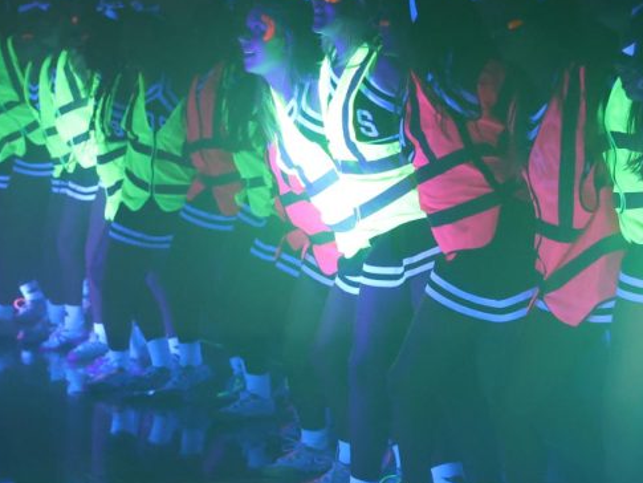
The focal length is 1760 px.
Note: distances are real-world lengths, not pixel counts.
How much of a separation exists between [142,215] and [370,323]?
3.22 metres

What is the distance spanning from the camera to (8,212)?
11387 mm

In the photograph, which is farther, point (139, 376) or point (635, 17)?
point (139, 376)

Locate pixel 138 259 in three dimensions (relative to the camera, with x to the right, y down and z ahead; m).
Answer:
(-0.93, 0.09, 9.03)

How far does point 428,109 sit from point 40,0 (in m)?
7.26

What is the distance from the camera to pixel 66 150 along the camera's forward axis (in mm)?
9977

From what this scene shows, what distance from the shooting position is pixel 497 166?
567 cm

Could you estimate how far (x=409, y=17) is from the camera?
18.7 feet

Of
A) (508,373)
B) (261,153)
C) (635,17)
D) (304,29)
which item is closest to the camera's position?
(635,17)

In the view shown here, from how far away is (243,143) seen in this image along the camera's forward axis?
841 centimetres

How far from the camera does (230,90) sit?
8.34 m

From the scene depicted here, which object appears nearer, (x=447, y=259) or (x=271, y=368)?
(x=447, y=259)

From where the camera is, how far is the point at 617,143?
5143 mm

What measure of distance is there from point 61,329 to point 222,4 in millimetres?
2689

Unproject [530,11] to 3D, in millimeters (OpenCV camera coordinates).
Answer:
(673, -740, 5612)

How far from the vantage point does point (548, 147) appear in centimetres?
537

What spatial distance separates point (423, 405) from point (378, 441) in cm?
37

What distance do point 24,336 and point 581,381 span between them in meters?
5.68

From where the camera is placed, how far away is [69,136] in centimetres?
965

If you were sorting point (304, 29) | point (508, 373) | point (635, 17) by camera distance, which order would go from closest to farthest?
point (635, 17) < point (508, 373) < point (304, 29)

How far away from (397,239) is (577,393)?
2.62 feet

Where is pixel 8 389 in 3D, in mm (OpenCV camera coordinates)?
(-1620, 766, 9214)

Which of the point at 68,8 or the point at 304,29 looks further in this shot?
the point at 68,8
